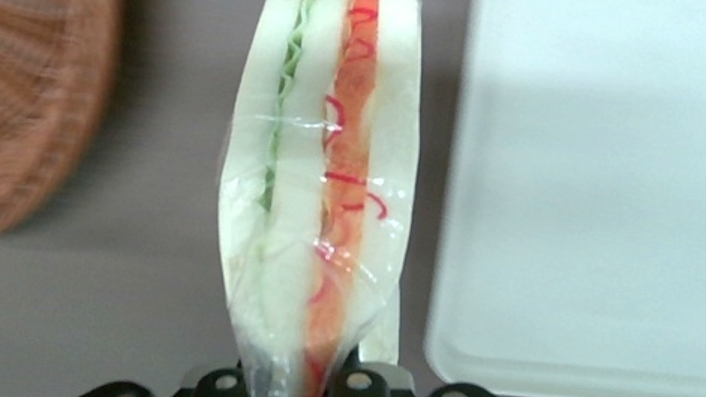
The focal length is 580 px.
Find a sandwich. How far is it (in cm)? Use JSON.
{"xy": [320, 186], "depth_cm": 13.9}
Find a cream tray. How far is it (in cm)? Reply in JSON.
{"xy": [642, 171], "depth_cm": 31.8}
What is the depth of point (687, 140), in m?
0.311
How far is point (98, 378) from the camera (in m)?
0.382
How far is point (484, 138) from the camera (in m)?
0.317
